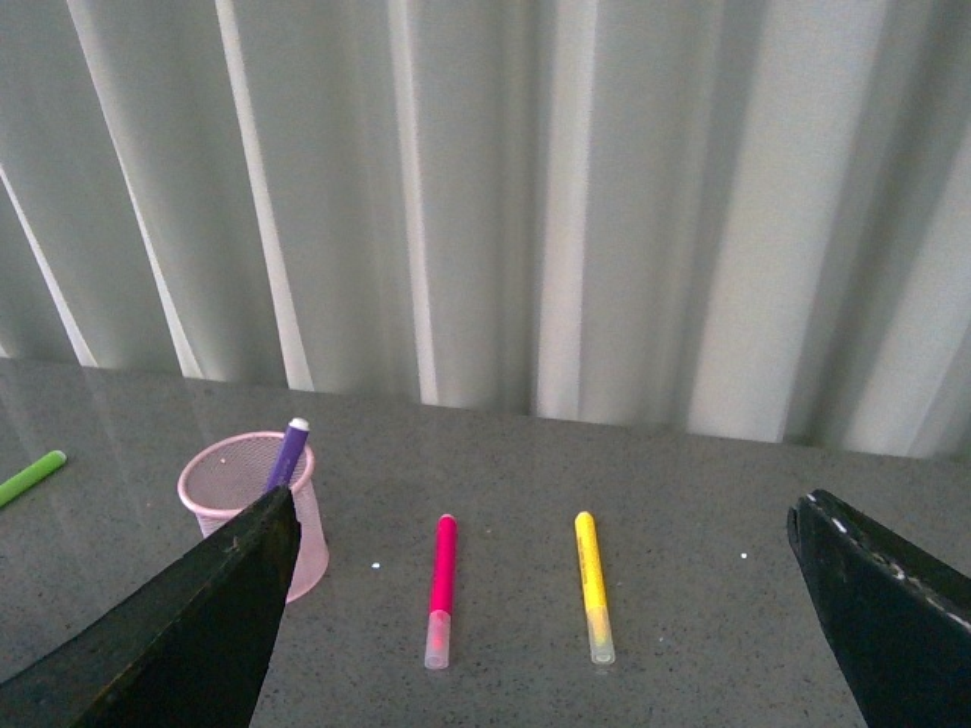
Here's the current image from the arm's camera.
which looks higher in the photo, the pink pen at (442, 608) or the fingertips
the fingertips
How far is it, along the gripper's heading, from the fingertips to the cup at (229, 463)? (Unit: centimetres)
around 27 cm
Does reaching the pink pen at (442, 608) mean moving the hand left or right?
left
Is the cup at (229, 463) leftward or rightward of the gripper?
left
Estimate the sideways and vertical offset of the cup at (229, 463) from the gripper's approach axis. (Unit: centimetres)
left by 20 cm, down by 21 cm
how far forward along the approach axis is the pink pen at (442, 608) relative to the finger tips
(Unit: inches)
around 8 in
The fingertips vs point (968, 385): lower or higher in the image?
lower
